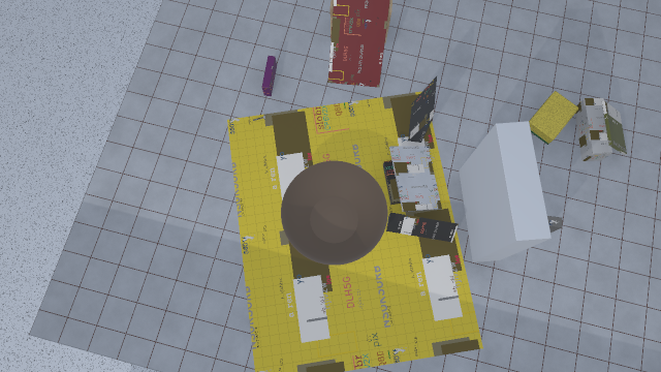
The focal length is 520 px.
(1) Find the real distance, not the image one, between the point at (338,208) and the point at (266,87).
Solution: 293 millimetres
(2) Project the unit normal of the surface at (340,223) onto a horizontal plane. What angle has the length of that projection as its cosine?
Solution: 90 degrees
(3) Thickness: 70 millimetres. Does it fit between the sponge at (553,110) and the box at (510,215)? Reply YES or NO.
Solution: YES
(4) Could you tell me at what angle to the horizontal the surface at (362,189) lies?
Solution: 52 degrees
